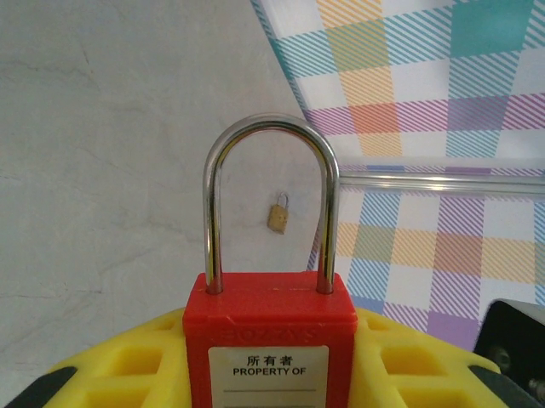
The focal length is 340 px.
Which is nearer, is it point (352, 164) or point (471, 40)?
point (471, 40)

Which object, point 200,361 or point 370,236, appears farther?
point 370,236

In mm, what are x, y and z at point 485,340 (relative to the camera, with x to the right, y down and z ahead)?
(84, 52, 128)

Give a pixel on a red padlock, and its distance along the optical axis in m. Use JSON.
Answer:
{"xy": [270, 339], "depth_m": 0.073}

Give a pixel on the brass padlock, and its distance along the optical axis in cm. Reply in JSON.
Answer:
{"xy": [279, 217], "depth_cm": 57.2}

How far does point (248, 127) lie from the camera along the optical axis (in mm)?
78

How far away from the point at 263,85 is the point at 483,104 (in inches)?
14.72

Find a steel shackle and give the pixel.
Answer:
(268, 128)

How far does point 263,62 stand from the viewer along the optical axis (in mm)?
512

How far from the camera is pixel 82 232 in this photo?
279 millimetres

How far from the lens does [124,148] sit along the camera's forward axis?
0.308m

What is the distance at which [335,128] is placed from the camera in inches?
28.62

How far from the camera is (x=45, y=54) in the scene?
0.797 ft

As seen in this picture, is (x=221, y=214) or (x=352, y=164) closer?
(x=221, y=214)

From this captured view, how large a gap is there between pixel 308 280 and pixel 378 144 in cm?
70.9

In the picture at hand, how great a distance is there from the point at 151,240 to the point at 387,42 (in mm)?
447

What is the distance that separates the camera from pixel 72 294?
0.903 ft

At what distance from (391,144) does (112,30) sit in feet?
1.960

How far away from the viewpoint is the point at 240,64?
0.459 meters

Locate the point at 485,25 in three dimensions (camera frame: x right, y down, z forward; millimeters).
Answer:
(293, -242, 444)
